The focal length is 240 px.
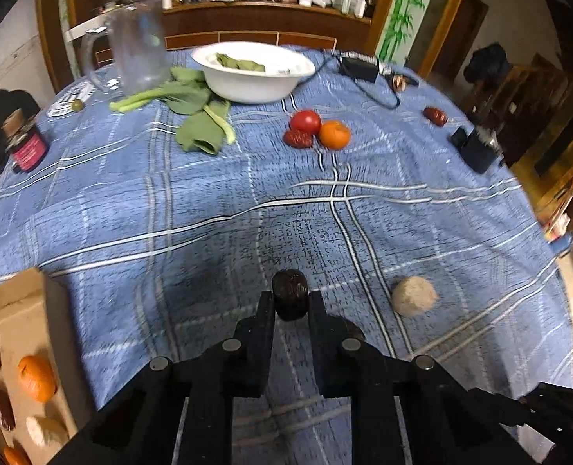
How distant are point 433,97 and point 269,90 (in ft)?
1.250

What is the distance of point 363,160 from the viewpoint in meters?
0.228

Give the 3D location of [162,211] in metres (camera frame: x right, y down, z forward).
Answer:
(-0.099, -0.017, 0.173)

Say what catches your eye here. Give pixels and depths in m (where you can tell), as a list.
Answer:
- blue checked tablecloth (214,191): 0.188 m
- cardboard tray (26,324)

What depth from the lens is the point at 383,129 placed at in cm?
24.0

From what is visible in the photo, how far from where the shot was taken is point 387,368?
2.50 inches

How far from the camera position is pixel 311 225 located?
0.611 ft

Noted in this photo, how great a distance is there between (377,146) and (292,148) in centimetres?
9.4

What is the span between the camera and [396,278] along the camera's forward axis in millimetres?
172

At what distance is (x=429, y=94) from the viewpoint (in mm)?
388

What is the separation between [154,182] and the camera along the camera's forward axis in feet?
0.609

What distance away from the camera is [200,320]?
139 millimetres

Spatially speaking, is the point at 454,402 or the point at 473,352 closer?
the point at 454,402

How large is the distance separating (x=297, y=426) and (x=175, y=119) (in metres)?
0.310

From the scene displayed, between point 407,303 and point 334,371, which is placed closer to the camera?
point 334,371

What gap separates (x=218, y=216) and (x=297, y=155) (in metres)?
0.098

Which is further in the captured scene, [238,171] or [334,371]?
[238,171]

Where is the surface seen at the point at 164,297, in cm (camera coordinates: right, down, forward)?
(-7.4, 3.9, 12.7)
